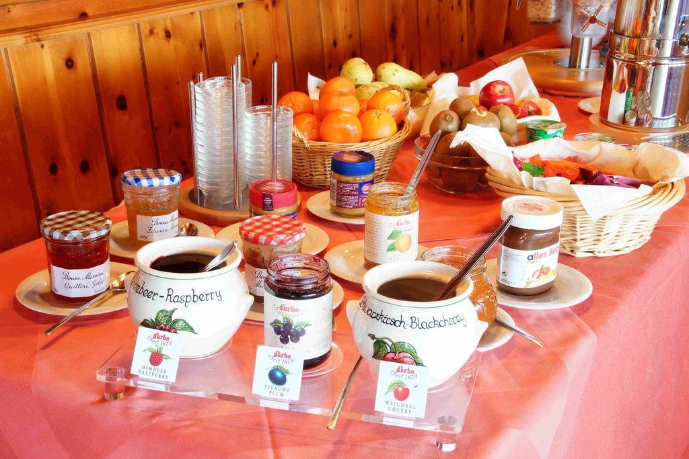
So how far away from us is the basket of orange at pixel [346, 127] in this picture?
6.2 feet
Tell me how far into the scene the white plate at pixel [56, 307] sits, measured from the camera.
4.7 feet
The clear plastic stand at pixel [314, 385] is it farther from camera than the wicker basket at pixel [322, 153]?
no
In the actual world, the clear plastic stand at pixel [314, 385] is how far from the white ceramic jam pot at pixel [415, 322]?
0.5 feet
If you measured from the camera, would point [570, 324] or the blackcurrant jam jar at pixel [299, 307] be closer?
the blackcurrant jam jar at pixel [299, 307]
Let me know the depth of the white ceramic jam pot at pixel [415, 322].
3.9 feet
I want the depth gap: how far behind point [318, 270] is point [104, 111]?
3.9 feet
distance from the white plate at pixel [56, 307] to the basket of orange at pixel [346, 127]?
2.1 feet
